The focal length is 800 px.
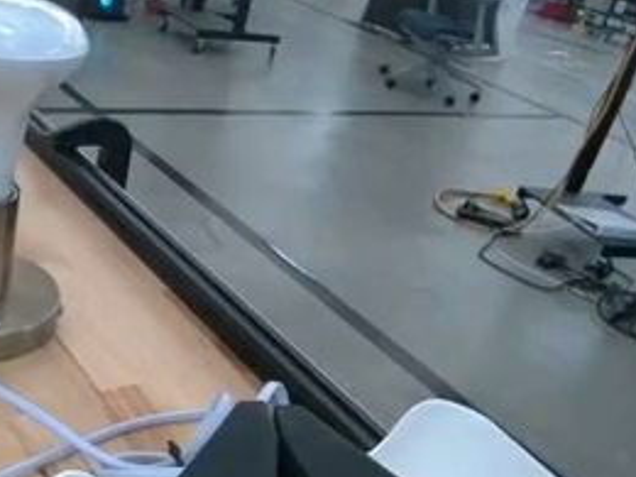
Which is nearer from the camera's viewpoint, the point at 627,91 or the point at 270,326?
the point at 270,326

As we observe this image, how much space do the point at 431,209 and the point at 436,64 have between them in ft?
7.602

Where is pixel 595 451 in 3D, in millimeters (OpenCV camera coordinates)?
(705, 553, 2138)

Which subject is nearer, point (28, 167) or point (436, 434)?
point (436, 434)

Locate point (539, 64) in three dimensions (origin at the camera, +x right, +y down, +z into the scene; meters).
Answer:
(1.525, -1.210, 6.027)

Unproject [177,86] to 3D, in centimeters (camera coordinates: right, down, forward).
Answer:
(-73.0, -77.3, 408.5)

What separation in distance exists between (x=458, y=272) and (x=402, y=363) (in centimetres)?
79.7

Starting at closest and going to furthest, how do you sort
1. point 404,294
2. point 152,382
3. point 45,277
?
point 152,382 → point 45,277 → point 404,294

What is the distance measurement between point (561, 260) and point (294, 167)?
112.2 cm

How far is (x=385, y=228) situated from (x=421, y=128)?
4.963 ft

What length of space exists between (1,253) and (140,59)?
4.188 m

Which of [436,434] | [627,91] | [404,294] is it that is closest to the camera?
[436,434]

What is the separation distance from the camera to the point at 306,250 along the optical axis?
2.742m

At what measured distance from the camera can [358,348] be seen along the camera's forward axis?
224.9 centimetres

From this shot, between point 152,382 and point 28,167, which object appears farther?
point 28,167

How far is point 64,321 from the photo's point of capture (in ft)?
1.477

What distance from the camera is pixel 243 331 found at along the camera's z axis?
1.535 ft

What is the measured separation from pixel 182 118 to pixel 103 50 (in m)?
1.028

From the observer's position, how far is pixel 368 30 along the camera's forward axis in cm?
589.3

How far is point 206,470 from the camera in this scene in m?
0.078

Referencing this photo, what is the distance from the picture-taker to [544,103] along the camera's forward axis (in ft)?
18.208

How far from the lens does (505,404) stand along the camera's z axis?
222.7 cm

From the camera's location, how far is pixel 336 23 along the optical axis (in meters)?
5.898
